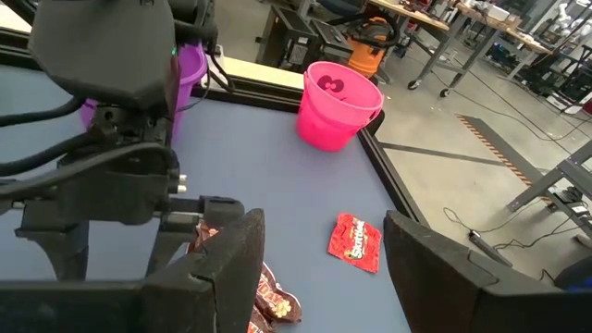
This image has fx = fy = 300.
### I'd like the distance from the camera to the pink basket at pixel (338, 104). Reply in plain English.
Looks like 0.48 m.

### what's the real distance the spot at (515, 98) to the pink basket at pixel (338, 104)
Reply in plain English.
Around 5.97 m, point to point.

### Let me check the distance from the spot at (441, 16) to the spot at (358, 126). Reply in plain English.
Somewhere around 3.73 m.

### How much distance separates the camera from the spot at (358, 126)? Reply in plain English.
That's 0.52 m.

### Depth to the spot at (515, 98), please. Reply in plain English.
It's 5.07 m away.

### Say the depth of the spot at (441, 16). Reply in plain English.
Its depth is about 3.45 m.

